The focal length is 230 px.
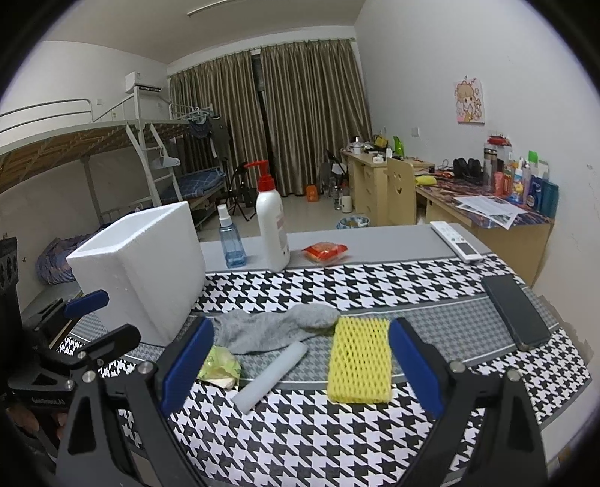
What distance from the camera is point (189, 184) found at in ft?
10.182

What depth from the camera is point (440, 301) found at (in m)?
0.297

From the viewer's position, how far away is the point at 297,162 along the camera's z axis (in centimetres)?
355.0

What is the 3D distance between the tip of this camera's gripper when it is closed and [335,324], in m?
0.175

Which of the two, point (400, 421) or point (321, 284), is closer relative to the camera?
point (400, 421)

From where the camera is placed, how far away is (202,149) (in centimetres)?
345.4

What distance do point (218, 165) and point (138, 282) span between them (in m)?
3.866

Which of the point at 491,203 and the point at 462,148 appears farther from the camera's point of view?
the point at 462,148

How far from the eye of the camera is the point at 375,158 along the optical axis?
164.8cm

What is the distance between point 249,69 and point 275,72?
441 millimetres

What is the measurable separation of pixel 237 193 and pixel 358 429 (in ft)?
10.987

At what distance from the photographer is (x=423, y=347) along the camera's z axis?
0.081 meters

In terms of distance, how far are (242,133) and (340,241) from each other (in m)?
3.633

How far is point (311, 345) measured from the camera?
267 millimetres

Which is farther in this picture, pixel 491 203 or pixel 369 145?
pixel 369 145

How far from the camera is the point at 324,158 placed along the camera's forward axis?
11.640ft

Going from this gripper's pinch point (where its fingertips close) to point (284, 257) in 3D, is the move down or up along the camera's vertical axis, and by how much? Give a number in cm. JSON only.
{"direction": "up", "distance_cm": 3.3}

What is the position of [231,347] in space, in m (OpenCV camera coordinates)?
(-0.089, 0.119, 0.271)

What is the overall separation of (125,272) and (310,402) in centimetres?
25.1

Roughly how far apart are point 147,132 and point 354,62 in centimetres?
324.5

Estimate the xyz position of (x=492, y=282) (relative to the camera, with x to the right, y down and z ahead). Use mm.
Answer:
(322, 46, 284)

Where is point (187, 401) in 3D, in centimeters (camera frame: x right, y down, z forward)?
(-12.9, 16.8, 20.1)

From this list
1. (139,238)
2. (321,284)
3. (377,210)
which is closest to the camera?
(139,238)

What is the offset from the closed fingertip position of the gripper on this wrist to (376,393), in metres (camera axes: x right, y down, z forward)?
(0.072, 0.097, 0.054)

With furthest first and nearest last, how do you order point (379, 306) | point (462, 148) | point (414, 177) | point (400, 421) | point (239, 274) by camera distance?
point (462, 148), point (414, 177), point (239, 274), point (379, 306), point (400, 421)

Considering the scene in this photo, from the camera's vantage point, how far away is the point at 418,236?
48.3 centimetres

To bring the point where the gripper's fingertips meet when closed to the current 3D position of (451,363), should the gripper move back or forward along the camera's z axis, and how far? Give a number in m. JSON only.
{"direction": "back", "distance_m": 0.063}
